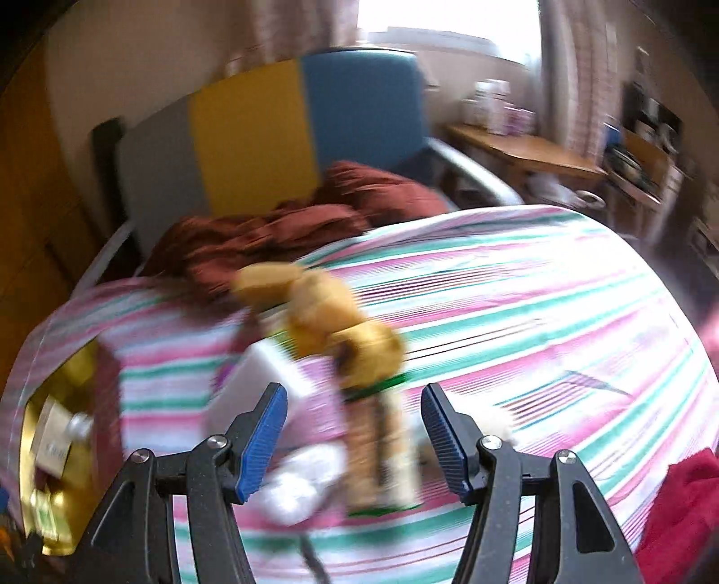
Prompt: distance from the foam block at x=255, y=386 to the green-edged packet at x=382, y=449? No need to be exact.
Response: About 98 mm.

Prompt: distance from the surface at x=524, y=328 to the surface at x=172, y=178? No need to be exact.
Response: About 986 mm.

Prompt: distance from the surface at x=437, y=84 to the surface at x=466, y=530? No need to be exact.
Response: About 1389 mm.

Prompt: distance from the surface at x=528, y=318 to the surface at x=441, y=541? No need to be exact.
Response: About 240 mm.

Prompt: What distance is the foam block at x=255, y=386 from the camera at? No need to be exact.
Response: About 184 mm.

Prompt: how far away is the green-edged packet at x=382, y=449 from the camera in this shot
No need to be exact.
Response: About 171 mm.

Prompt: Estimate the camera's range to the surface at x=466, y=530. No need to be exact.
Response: About 144 mm.

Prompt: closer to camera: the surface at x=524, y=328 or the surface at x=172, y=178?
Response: The surface at x=524, y=328.

